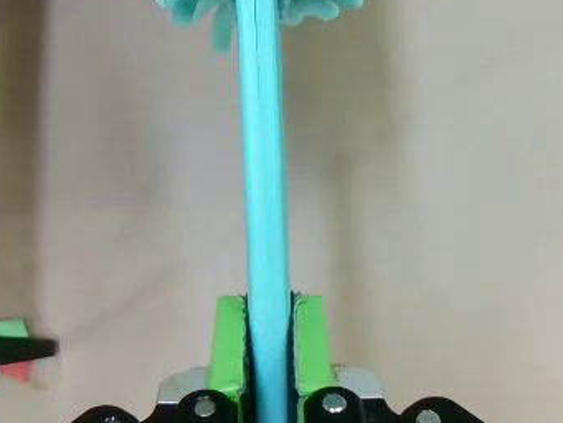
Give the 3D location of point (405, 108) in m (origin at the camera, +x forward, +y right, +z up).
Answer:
(0.344, 0.073, 0.060)

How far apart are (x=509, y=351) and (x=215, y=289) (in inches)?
6.85

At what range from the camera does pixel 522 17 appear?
33.6 centimetres

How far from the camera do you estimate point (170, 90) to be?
0.37 metres

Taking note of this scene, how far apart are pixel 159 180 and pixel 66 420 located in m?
0.17

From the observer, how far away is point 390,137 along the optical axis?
1.126 feet

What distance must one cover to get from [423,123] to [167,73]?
0.536 feet

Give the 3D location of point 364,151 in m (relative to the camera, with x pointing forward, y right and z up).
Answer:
(0.345, 0.048, 0.035)

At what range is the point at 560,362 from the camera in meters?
0.31

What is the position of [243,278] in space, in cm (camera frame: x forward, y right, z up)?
(34.9, -2.2, -3.9)

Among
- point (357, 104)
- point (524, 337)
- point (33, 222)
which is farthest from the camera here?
point (33, 222)

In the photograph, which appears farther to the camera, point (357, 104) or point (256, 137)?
point (357, 104)

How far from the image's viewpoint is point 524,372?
316 mm

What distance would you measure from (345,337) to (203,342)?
0.273 feet

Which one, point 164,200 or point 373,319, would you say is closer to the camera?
point 373,319

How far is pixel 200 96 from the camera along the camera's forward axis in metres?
0.37

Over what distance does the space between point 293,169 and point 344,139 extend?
3.5 cm

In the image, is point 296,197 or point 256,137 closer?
point 256,137

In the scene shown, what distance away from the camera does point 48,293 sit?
1.217ft

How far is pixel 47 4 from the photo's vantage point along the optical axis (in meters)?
0.40

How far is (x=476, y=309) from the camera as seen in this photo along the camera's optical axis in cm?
32.4

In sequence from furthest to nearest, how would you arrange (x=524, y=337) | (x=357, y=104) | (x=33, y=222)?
1. (x=33, y=222)
2. (x=357, y=104)
3. (x=524, y=337)

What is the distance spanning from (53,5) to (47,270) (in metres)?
0.19
